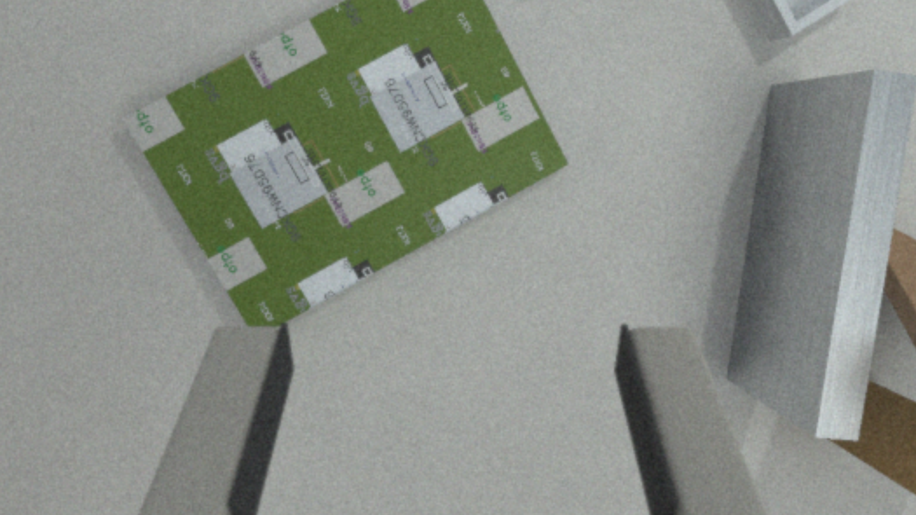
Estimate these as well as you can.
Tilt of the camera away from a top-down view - 11°
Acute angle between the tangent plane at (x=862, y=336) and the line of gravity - 90°
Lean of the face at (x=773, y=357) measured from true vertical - 0°
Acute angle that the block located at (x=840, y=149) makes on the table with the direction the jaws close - 83°
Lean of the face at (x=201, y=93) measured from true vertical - 90°
